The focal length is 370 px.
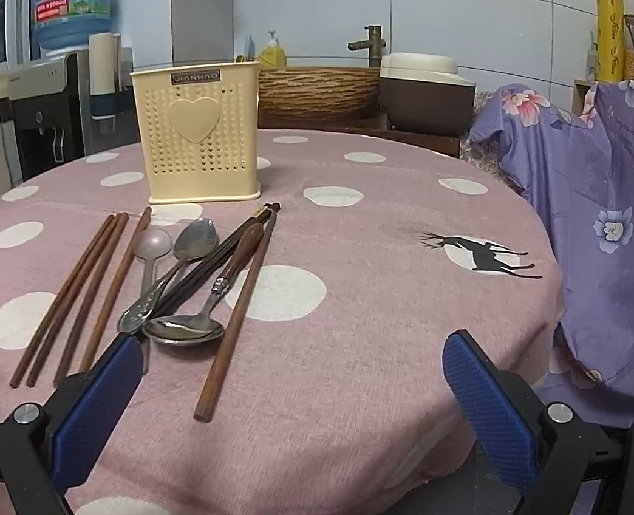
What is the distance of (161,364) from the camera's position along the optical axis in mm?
190

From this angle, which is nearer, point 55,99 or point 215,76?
point 215,76

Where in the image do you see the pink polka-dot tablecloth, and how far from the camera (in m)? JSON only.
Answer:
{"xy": [352, 322], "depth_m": 0.230}

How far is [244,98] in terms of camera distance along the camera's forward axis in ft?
1.179

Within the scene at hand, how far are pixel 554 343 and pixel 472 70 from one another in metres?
0.917

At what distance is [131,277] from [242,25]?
128.0 centimetres

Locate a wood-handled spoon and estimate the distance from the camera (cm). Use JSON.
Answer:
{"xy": [184, 328], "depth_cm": 20.1}

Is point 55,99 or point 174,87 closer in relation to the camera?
point 174,87

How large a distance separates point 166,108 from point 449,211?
32.8 centimetres

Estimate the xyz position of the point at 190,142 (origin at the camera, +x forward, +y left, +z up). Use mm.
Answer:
(376, 137, 124)

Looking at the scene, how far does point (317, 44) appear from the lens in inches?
45.97

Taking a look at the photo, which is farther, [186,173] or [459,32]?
[459,32]

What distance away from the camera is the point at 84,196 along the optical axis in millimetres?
430

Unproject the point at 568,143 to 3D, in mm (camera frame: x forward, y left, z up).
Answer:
(693, -587, 247)

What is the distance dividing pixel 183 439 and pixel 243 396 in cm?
3.9

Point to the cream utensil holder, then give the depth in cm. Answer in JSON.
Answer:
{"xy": [197, 133], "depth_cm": 37.2}

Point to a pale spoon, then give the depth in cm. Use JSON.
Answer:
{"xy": [152, 244], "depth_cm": 29.4}

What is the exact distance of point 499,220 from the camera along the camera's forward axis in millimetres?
377

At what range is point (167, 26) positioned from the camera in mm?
868

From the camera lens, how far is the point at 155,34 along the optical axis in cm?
88.7

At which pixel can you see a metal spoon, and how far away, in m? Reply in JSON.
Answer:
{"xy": [194, 239], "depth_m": 0.300}

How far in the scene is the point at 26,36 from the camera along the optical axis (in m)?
0.790
